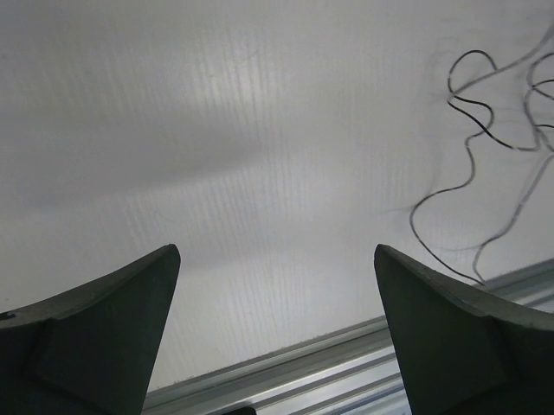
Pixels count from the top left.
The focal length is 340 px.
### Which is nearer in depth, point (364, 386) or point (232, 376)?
It's point (232, 376).

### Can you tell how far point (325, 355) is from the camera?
Depth: 0.300 metres.

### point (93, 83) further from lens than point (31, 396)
yes

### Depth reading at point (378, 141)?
Close to 0.230 metres.

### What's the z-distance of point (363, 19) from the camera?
Roughly 0.196 metres.

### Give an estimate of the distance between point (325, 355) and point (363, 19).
Around 0.265 metres, point to point.

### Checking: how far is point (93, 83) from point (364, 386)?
About 0.344 metres.

